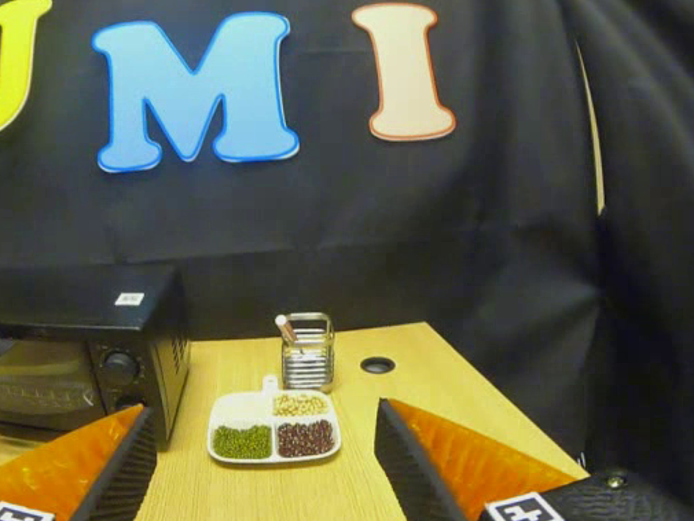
**Question:** How far off is the food tray @ <275, 428> from whoever took this picture? Roughly is fine. Answer in a sentence.
**Answer:** The food tray @ <275, 428> is at a depth of 48 centimeters.

**Question:** Seen from the camera, which is farther off, the closed electric oven @ <46, 360> or point <289, 437>? Answer in a sentence.
**Answer:** Of the pair the closed electric oven @ <46, 360> and point <289, 437>, the one farther out is point <289, 437>.

**Question:** Can you tell how far point <426, 6> is from the camera? Roughly is fine. Answer in a sentence.
**Answer:** In camera coordinates, point <426, 6> has a depth of 69 centimeters.

**Question:** Is point <318, 411> farther from the camera than point <101, 252>? Write 1 for yes and 0 for no.
**Answer:** 0

**Question:** depth of point <318, 63>
Roughly is fine. Answer in a sentence.
**Answer:** The z-distance from the camera to point <318, 63> is 67 centimeters.

**Question:** Depth reading at point <250, 180>? Roughly is fine. Answer in a sentence.
**Answer:** By my estimate, point <250, 180> is 68 centimeters from the camera.

**Question:** Work out how far point <128, 90> is from the camera's viewpoint. Roughly is fine. Answer in a sentence.
**Answer:** From the lens, point <128, 90> is about 60 centimeters away.

**Question:** What is the direct line distance between the closed electric oven @ <46, 360> and the food tray @ <275, 428>? Roughly is fine. Answer in a sentence.
**Answer:** Taking depth into account, the closed electric oven @ <46, 360> and the food tray @ <275, 428> are 28 centimeters apart.

